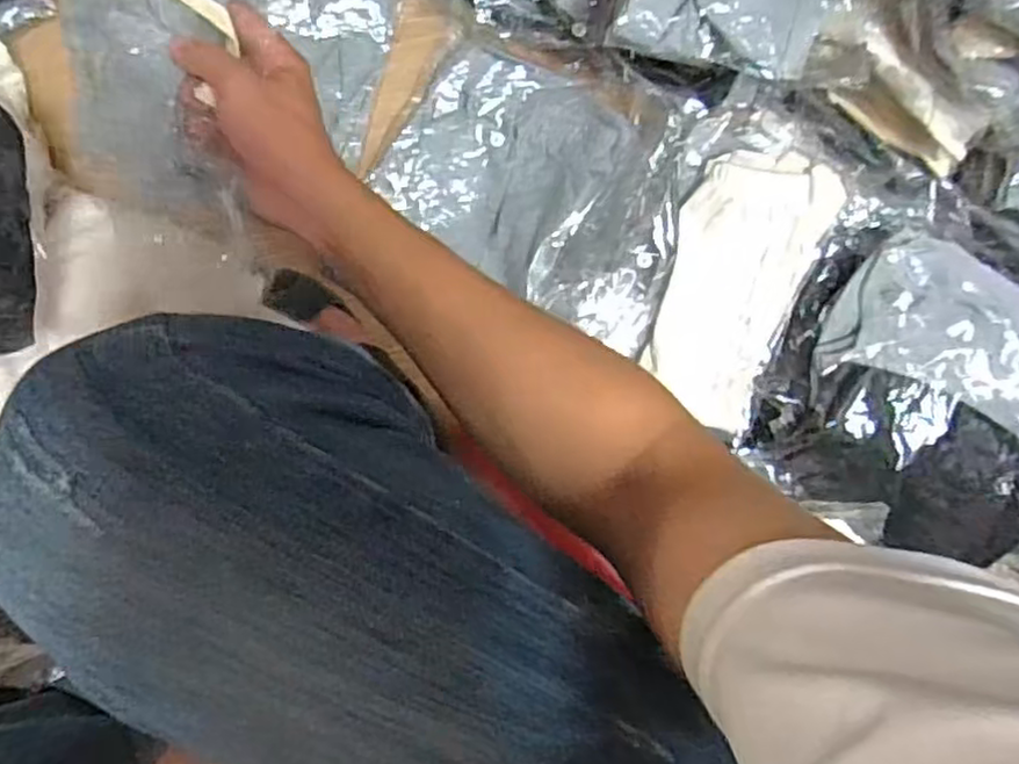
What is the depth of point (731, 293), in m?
0.683
